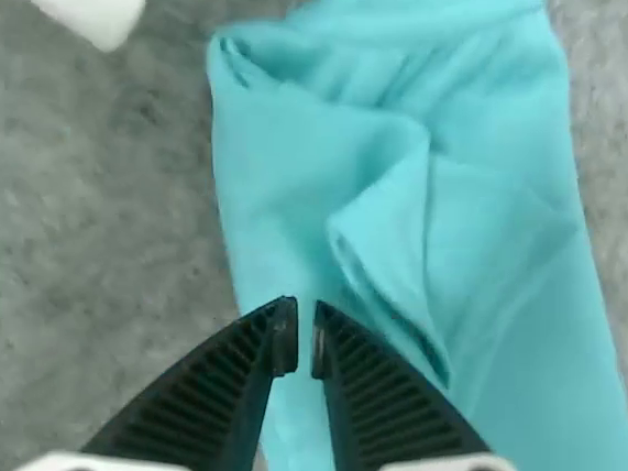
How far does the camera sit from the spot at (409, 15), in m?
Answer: From the viewpoint of this photo, the spot at (409, 15) is 0.14 metres away.
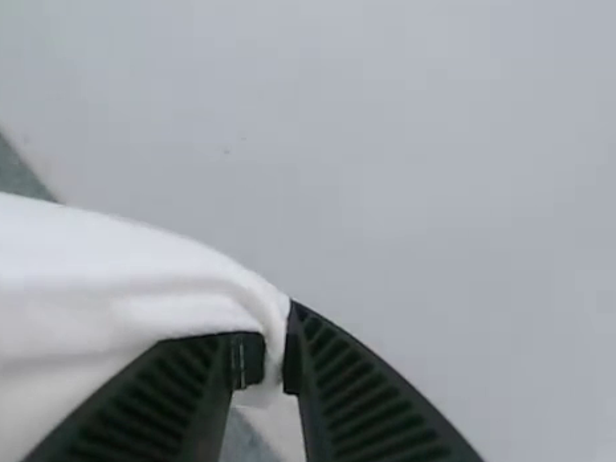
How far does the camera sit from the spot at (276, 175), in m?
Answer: From the viewpoint of this photo, the spot at (276, 175) is 0.37 metres away.
